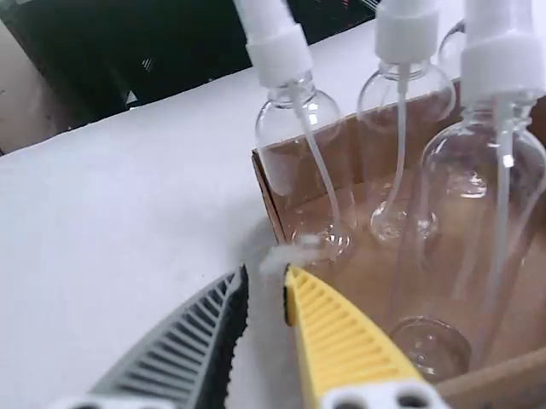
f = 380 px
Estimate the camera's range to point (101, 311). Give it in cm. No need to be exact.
23 cm
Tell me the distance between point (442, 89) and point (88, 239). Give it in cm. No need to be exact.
25 cm
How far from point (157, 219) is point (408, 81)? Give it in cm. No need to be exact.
19 cm
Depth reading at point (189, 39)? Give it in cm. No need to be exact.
57 cm
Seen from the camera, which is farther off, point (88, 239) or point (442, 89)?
point (88, 239)
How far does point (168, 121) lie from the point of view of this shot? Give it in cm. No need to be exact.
38 cm
